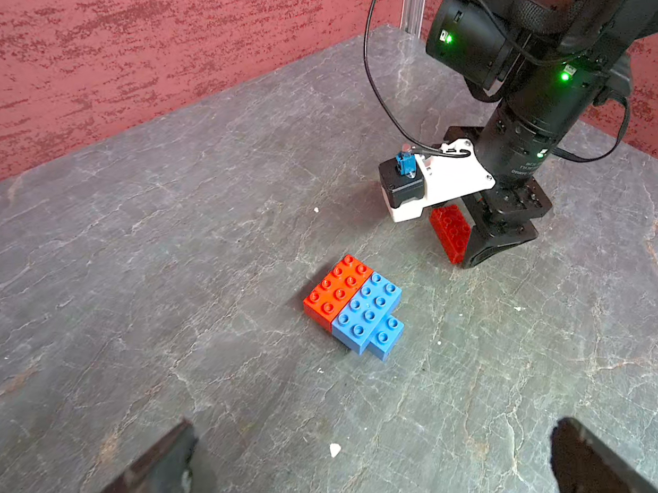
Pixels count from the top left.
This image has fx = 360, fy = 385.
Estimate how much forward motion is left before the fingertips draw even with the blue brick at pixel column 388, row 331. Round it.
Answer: 19 cm
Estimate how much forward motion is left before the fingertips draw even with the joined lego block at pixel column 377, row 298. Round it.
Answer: 20 cm
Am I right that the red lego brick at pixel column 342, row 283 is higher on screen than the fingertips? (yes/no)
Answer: yes
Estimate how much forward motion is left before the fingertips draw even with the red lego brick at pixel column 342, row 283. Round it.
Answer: 21 cm
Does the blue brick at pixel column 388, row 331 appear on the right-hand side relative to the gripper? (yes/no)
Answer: yes
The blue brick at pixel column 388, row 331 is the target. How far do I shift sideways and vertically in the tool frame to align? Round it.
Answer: right by 1 cm, down by 13 cm
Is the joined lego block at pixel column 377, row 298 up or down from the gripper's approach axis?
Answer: down
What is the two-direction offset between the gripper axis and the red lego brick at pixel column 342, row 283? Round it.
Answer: left by 3 cm, down by 10 cm
